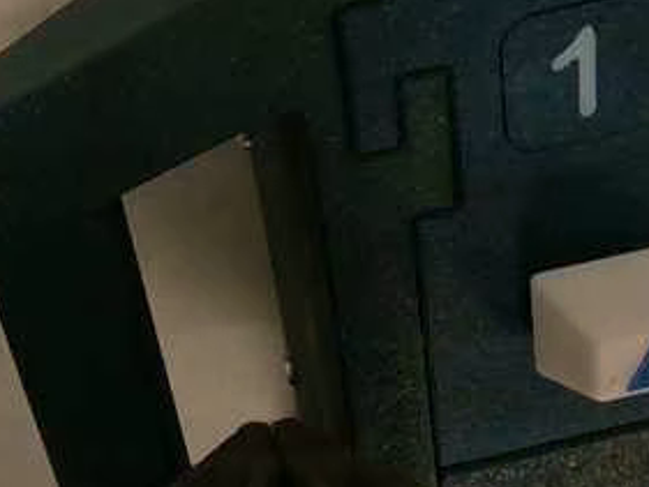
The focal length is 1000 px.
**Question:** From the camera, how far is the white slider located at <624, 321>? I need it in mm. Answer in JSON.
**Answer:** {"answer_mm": 110}

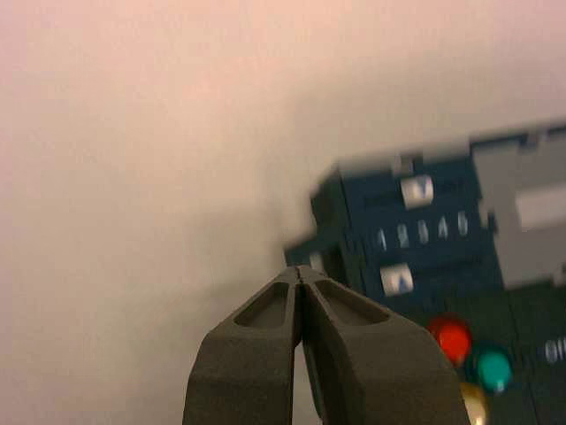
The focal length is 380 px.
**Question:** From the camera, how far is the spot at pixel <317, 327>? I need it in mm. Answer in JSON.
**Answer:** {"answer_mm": 109}

